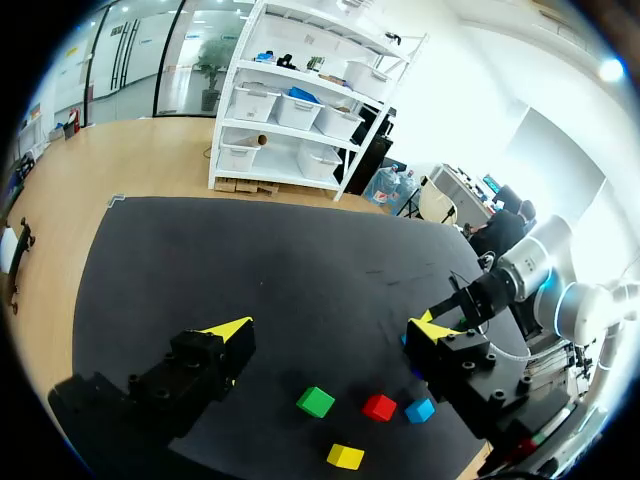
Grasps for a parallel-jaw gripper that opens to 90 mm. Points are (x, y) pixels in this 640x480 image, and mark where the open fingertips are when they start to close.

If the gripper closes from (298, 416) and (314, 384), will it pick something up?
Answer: Yes

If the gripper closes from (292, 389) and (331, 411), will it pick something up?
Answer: Yes

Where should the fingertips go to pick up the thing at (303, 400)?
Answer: [[293, 389], [328, 413]]

